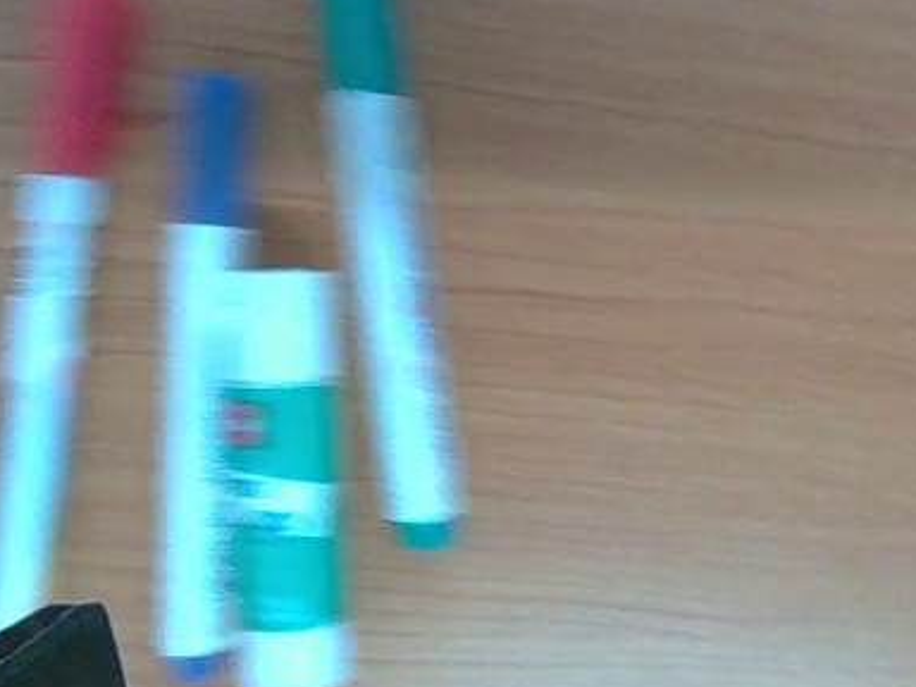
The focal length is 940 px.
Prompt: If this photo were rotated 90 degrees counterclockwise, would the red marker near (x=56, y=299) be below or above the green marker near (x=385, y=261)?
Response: below

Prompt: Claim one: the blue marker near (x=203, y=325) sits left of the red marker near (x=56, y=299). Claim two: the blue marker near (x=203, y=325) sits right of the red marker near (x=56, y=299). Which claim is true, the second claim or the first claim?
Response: the second claim

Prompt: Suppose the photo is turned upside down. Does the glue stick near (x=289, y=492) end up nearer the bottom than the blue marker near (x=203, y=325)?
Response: no

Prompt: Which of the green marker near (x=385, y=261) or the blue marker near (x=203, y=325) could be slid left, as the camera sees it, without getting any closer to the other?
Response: the blue marker

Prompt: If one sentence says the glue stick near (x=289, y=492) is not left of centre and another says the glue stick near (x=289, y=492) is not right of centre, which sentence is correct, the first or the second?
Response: the second

